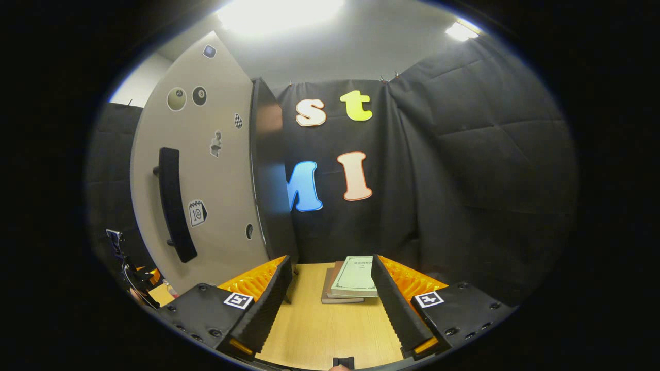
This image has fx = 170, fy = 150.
Is the gap between the camera and the spot at pixel (410, 212) smaller than 43 cm? -> no
The spot at pixel (361, 194) — depth (cm)? Use a full sentence. -> The range from the camera to the spot at pixel (361, 194) is 87.6 cm.
Compare the depth of the spot at pixel (303, 172) and the spot at pixel (204, 140). Which is farther? Use a full sentence. -> Of the spot at pixel (303, 172) and the spot at pixel (204, 140), the camera is farther from the spot at pixel (303, 172).
camera to the spot at pixel (431, 203) distance pls
Report lengths in cm. Use a full sentence. -> From the look of it, the spot at pixel (431, 203) is 68.5 cm from the camera.
Is it the case that the spot at pixel (454, 120) is closer to the camera than the spot at pixel (423, 291)? -> no
Give an estimate of the distance between the spot at pixel (303, 172) and the spot at pixel (423, 291). Report lengths in cm. Use a full sentence. -> Measured in 3D, the distance from the spot at pixel (303, 172) to the spot at pixel (423, 291) is 83.9 cm.
